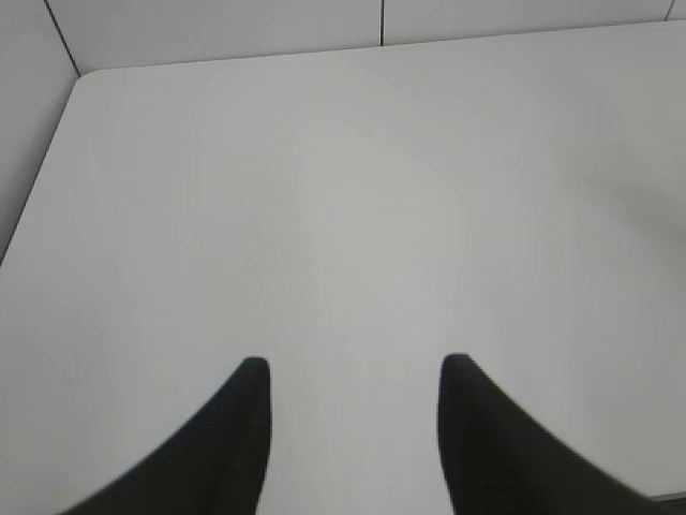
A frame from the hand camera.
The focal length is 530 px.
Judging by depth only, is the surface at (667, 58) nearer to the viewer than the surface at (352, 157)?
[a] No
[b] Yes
a
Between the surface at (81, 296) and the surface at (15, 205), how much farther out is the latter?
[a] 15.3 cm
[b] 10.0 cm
b
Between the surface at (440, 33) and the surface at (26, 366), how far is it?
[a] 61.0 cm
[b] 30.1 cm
a
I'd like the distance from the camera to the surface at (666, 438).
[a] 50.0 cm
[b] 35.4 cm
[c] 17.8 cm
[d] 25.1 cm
b
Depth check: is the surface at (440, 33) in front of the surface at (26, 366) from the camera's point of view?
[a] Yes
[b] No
b
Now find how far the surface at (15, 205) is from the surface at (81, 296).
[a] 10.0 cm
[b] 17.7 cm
b
